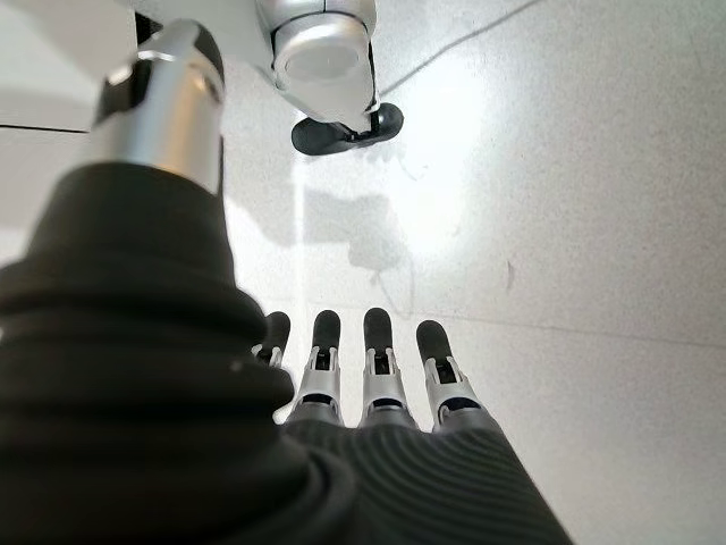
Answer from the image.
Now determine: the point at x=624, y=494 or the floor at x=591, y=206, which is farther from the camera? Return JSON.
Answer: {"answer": "point at x=624, y=494"}
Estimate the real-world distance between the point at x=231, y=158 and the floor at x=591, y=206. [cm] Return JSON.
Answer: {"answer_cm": 58.8}
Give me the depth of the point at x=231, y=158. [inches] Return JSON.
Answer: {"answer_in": 25.0}
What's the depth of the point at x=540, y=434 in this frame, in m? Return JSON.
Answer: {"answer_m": 0.659}
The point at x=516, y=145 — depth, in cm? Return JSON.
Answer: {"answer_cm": 55.6}
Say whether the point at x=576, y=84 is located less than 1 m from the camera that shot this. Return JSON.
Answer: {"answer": true}
